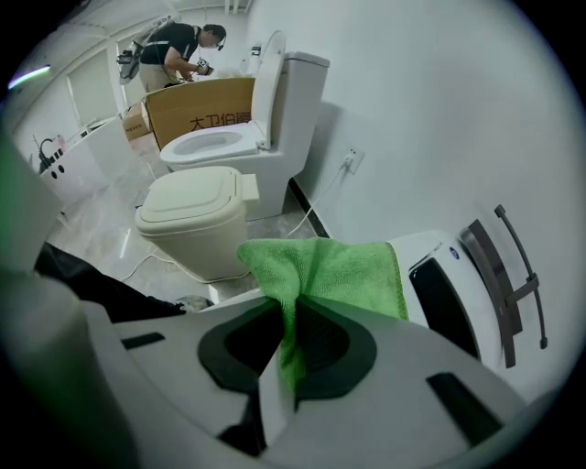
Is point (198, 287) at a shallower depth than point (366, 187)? no
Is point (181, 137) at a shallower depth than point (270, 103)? no
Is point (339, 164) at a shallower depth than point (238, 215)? no
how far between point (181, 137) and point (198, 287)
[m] approx 0.694 m
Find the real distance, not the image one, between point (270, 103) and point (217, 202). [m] Somewhere around 0.334 m.
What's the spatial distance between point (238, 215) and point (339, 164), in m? About 0.422 m, straight-line.
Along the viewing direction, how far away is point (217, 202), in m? It's 0.267 m away.
